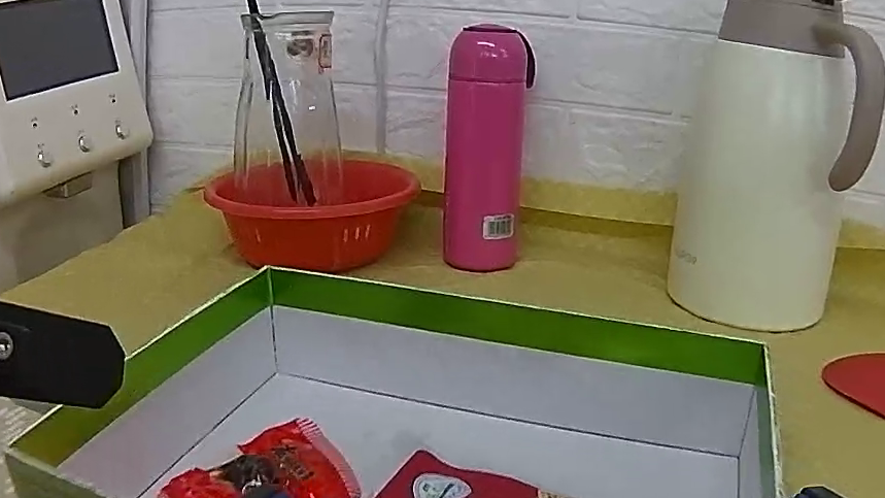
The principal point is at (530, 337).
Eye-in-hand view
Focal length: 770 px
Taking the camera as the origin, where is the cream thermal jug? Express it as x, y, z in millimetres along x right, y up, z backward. (159, 104, -528)
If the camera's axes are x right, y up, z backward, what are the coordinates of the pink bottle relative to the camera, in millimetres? (-51, 125, -610)
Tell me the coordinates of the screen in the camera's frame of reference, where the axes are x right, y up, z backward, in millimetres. (-484, 207, -595)
